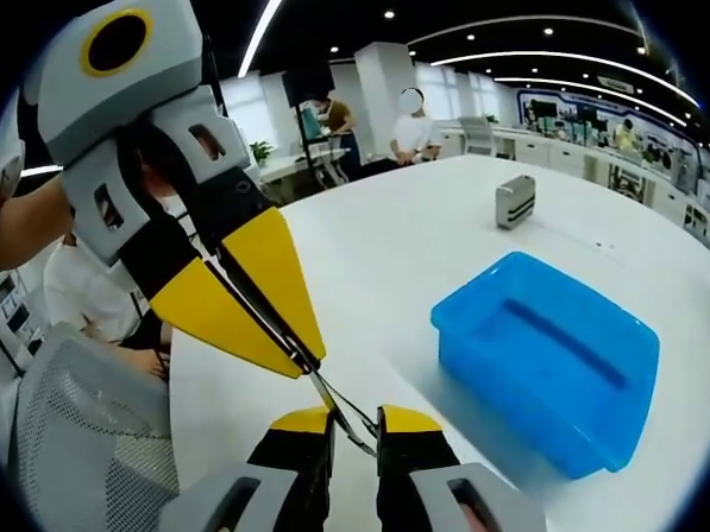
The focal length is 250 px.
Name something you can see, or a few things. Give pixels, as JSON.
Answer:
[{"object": "thin silver metal tweezers", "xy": [337, 399]}]

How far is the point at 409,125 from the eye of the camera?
1861 mm

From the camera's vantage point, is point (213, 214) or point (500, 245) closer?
point (213, 214)

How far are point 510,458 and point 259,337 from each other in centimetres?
16.5

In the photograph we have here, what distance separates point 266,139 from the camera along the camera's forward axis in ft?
12.014

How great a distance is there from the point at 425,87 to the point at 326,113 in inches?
125.80

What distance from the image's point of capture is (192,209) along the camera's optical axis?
0.072 meters

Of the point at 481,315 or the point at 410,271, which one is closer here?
the point at 481,315

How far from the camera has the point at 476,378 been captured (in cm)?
14.0

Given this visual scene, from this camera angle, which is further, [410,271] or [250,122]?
[250,122]

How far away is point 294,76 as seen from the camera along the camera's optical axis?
1.475 meters

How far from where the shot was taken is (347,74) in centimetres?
347.0

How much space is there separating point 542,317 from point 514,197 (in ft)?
0.690

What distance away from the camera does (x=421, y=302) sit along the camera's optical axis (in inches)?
9.69

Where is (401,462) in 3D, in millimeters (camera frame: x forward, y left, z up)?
(56, -14, -57)

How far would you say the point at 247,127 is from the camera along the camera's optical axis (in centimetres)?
343.7

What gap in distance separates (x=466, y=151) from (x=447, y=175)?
2.237 meters

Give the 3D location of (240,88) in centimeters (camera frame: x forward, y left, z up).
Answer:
(308.6, 186.9, 300.4)
